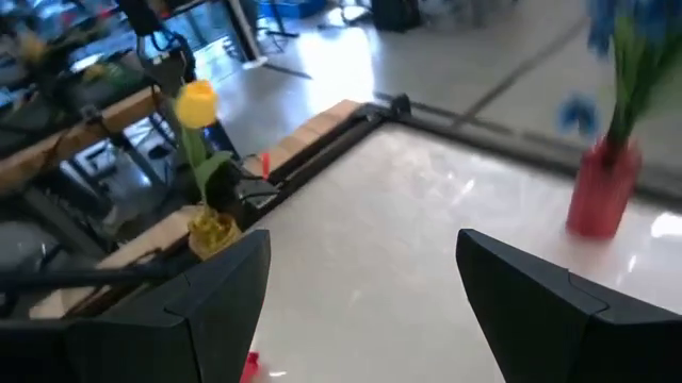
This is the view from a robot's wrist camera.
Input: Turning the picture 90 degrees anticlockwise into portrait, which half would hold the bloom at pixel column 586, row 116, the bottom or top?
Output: Top
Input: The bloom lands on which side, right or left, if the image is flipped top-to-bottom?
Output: Right
